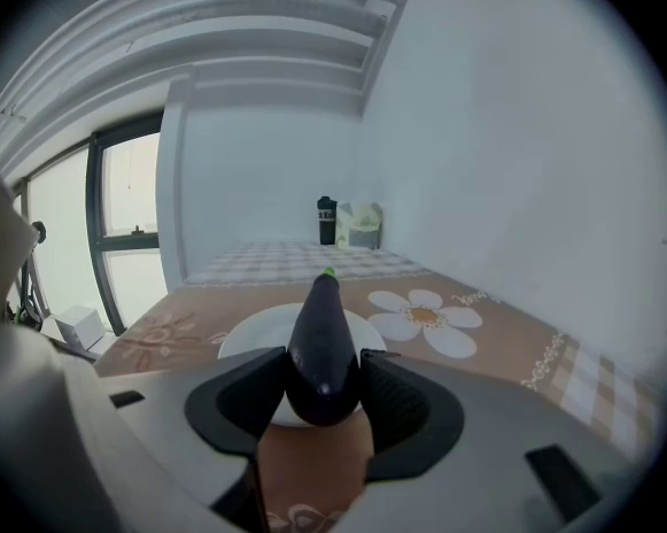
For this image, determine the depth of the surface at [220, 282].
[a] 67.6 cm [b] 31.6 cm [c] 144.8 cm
[b] 31.6 cm
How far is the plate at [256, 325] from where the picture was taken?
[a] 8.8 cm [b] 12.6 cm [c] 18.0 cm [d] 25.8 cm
[c] 18.0 cm
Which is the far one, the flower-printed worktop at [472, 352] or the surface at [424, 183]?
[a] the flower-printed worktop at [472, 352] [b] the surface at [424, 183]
[b] the surface at [424, 183]
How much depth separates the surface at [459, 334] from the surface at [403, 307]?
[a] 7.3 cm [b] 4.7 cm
[a] 7.3 cm
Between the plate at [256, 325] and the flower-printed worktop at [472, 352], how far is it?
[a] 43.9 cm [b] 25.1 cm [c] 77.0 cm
[b] 25.1 cm
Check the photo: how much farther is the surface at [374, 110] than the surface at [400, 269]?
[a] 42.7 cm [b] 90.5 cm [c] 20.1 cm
[c] 20.1 cm
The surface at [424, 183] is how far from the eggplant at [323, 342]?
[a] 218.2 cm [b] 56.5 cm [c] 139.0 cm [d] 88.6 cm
[b] 56.5 cm
